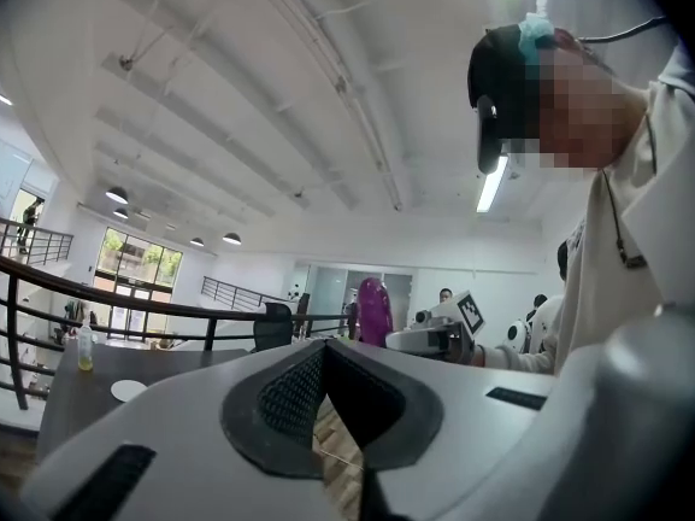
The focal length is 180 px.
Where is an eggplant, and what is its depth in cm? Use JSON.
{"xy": [373, 311], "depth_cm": 21.4}
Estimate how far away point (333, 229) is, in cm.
486.8
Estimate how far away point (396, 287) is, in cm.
517.3
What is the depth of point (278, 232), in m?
5.921
